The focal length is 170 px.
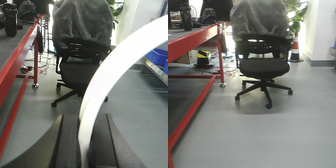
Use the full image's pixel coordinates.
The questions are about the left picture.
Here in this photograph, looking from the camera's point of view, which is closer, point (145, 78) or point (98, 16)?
point (98, 16)

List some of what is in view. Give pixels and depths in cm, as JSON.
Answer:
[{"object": "dark bottle", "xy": [10, 19], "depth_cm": 114.9}, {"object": "PVC pipe", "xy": [113, 70], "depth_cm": 8.5}]

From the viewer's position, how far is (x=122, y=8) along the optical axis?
2.883 metres

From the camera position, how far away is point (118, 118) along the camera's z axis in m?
1.819

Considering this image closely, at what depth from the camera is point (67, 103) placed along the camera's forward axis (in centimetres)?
192.0

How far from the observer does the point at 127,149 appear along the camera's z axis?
0.076 metres

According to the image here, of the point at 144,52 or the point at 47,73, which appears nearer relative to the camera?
the point at 144,52

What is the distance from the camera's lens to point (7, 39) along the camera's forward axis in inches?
45.19

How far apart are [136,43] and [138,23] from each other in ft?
8.810

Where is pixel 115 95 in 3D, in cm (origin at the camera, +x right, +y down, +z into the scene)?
(38.2, 13.4, 220.0)

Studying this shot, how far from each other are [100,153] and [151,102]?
225.1 cm

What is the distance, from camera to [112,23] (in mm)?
1824

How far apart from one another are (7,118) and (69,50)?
87.0cm

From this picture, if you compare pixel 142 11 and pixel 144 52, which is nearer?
pixel 144 52

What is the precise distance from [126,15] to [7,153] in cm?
243.2

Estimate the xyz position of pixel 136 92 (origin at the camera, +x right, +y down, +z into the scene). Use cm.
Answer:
(66.7, 10.4, 232.5)

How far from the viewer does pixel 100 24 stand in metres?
1.797

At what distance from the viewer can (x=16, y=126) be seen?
60.48 inches
